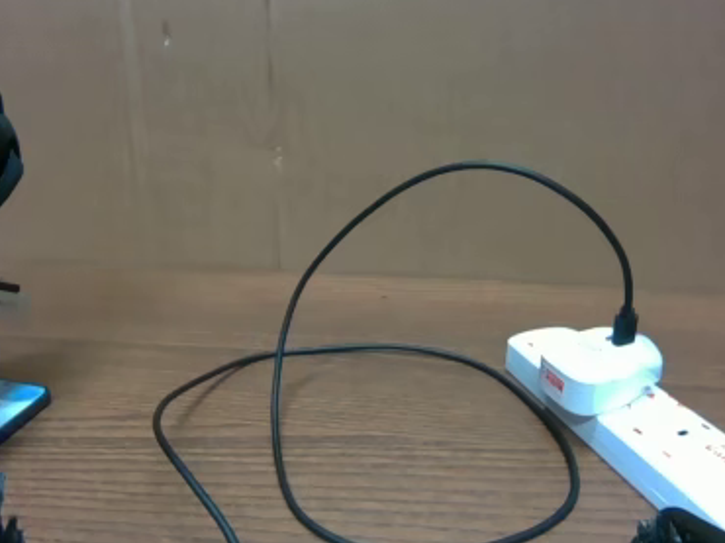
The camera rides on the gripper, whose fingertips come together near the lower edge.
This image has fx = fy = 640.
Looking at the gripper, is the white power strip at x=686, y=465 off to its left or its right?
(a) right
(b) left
(a)
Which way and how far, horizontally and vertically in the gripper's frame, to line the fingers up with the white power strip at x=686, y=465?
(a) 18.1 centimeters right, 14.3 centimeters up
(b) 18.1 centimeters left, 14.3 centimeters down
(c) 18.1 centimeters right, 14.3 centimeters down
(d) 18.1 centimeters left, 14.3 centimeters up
(c)
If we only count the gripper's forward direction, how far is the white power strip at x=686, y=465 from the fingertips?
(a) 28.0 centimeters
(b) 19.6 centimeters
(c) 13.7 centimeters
(b)
